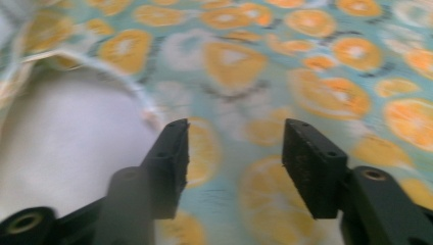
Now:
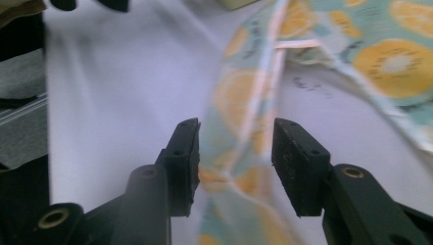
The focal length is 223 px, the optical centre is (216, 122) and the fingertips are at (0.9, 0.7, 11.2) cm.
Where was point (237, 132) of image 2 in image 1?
[23, 117]
